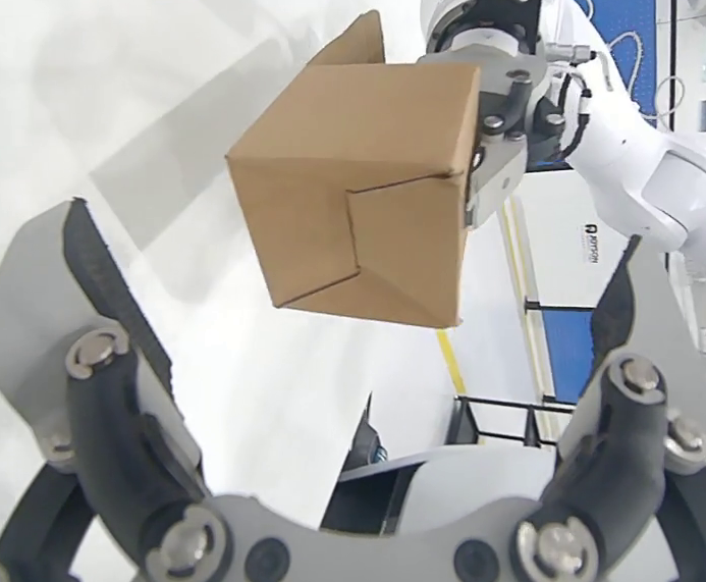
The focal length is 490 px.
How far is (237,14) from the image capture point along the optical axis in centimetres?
28.9

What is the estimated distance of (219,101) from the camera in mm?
282

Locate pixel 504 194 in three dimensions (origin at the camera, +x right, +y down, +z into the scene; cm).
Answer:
(6.7, -4.2, 20.8)

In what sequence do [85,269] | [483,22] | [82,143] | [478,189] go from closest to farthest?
[85,269], [478,189], [82,143], [483,22]

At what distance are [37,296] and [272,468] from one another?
0.978 feet

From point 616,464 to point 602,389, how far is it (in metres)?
0.015

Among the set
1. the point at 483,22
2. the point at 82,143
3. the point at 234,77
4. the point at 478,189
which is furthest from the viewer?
the point at 234,77

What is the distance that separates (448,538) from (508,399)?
377.2cm

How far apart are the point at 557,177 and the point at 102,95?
3664mm

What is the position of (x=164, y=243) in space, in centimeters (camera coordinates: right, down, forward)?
(-9.8, -2.5, 25.6)

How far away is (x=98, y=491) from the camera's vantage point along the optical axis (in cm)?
6.9

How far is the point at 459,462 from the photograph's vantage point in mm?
623

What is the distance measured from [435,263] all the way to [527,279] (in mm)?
4095

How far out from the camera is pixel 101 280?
0.304 ft

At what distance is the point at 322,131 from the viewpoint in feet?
0.552

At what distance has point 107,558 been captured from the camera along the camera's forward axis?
0.241 m

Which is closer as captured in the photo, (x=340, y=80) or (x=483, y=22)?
(x=340, y=80)

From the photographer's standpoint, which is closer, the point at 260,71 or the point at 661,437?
the point at 661,437

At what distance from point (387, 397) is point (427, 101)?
183.9 centimetres

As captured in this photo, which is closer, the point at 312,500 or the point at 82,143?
the point at 82,143

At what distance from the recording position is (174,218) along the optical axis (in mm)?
260

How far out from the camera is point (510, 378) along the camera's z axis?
367.0cm

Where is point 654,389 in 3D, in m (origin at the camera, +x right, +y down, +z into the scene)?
(0.052, 0.017, 0.083)
